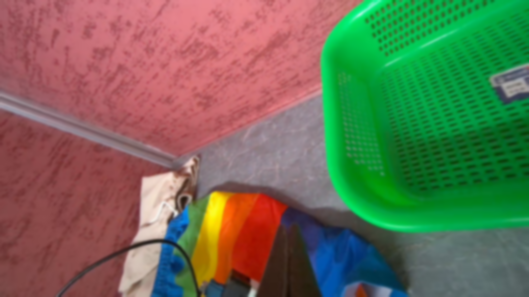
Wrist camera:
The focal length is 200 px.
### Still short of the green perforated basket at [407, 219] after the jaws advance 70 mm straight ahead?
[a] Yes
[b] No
[b]

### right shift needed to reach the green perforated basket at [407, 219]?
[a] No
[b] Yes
[b]

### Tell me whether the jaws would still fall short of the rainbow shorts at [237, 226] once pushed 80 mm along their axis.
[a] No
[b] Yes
[b]

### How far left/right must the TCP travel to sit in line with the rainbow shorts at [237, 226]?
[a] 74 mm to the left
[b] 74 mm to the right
[a]

